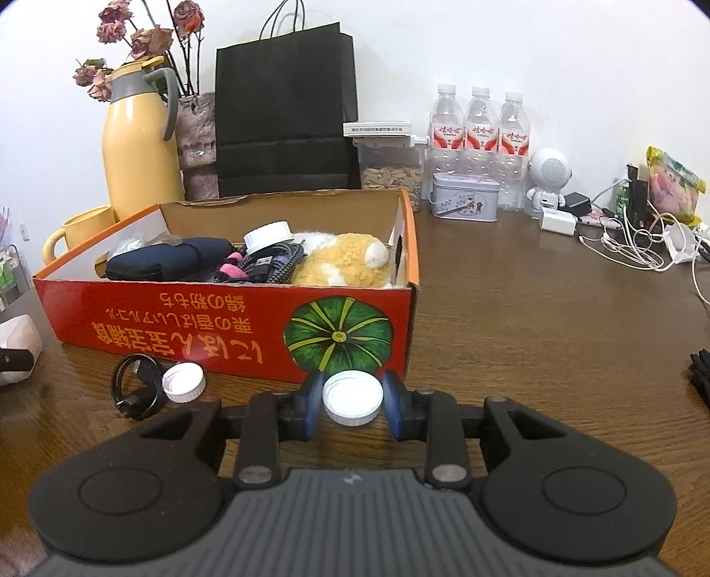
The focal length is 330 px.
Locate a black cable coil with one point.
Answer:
(136, 386)

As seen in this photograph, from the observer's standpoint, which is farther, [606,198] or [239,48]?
[606,198]

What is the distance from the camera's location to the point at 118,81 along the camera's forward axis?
1.149 feet

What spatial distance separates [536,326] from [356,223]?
0.221 metres

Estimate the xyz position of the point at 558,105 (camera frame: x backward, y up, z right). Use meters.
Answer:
(-0.465, 0.364, 0.387)

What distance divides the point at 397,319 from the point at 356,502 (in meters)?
0.119

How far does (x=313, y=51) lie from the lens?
1.378 feet

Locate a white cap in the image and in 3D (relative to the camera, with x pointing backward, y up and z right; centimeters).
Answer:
[353,397], at (-13.3, -4.2, -0.1)

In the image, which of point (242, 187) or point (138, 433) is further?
point (242, 187)

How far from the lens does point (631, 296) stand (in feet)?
0.922

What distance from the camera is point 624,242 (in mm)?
423

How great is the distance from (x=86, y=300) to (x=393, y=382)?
8.80 inches

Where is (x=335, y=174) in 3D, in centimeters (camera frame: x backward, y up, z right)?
(-51.7, 20.0, -3.3)

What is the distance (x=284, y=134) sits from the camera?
0.503 metres

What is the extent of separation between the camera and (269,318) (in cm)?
17.1

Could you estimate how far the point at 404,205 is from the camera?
29.8 centimetres

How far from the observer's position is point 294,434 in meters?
0.091

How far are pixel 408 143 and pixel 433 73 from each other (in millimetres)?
195

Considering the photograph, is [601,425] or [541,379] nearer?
[601,425]
